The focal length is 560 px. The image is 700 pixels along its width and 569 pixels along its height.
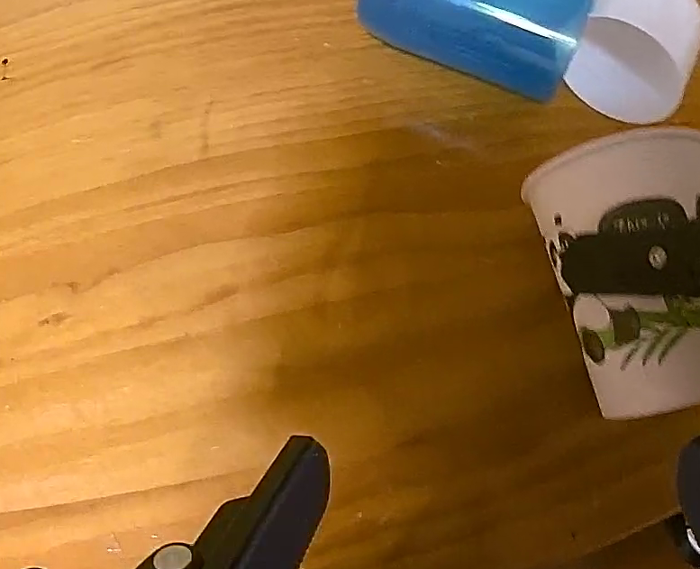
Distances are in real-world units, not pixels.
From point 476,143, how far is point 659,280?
0.435ft

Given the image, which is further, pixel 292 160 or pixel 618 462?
pixel 292 160

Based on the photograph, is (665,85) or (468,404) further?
(665,85)

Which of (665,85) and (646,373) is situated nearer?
(646,373)

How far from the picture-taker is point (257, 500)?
96mm

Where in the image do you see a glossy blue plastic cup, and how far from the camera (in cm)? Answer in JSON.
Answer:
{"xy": [470, 12], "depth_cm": 21.2}

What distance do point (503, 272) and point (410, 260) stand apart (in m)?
0.037

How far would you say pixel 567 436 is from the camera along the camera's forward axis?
0.185 m

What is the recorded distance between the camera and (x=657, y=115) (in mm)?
232

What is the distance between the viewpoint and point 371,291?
20.7 centimetres

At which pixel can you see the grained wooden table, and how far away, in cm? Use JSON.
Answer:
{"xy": [46, 236], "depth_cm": 21.3}

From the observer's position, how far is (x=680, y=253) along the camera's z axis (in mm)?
115

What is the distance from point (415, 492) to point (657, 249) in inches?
4.39

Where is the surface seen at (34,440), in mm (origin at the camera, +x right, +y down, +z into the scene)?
(-123, 55, 179)

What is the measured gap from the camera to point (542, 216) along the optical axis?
17.1cm

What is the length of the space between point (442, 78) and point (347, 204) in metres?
0.087

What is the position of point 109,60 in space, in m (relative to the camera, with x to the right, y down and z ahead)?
(-0.133, -0.113, 0.255)

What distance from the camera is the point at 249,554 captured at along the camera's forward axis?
0.274 feet

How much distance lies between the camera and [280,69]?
25.3 centimetres
